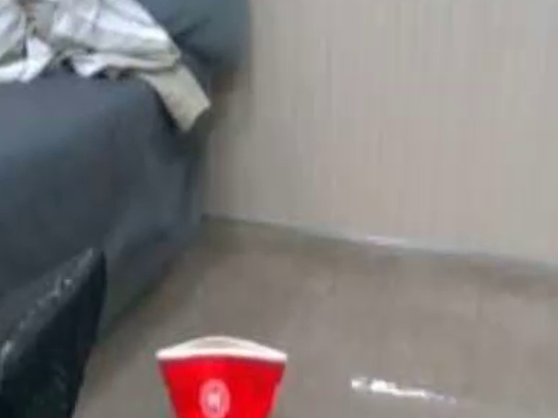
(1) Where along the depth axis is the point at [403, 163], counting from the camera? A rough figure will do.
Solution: 1.3 m
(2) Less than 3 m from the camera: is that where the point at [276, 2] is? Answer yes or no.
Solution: yes
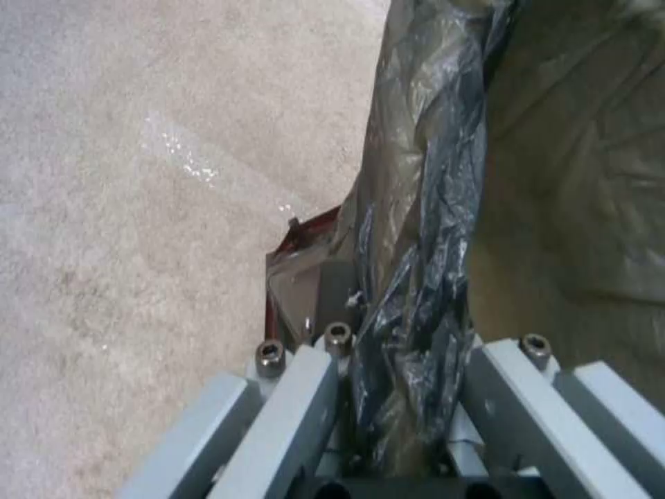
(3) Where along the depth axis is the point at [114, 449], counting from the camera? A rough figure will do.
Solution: 0.3 m
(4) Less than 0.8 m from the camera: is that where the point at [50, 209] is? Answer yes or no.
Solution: yes
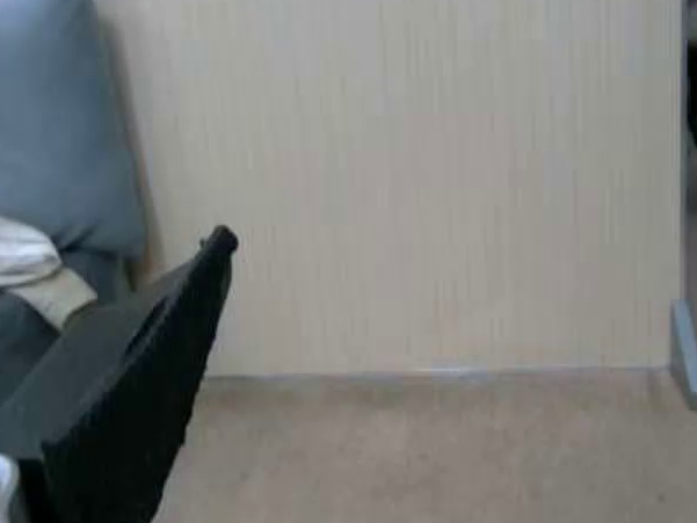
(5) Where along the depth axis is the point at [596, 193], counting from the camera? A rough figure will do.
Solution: 1.0 m
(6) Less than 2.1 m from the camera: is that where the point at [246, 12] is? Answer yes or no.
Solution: yes
